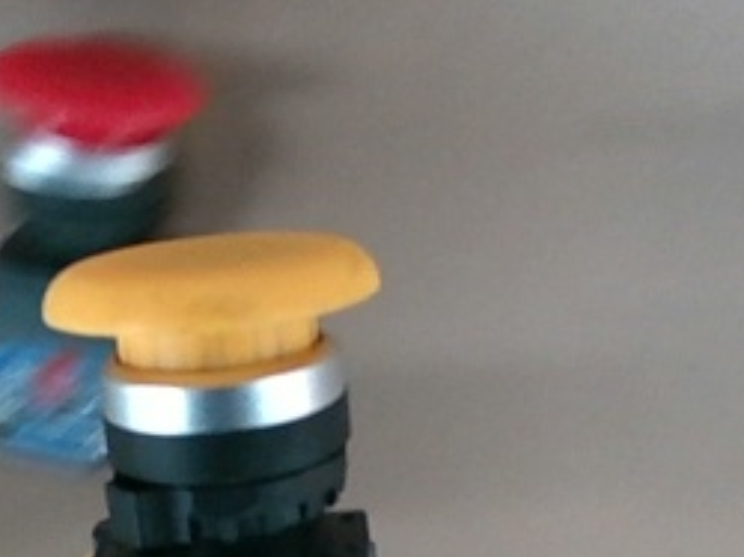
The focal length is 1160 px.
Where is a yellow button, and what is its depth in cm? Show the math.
Position in the image: (197, 302)
Opposite edges: (46, 321), (375, 286)
Apparent size = sqrt((375 - 46)^2 + (321 - 286)^2) = 331 px
Physical size ≈ 4.0 cm
Distance = focal length * physical size / apparent size = 1160 * 4.0 / 331 = 14.0 cm
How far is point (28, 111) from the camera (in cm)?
20.2
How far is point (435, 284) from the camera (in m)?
0.24
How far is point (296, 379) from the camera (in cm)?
13.4
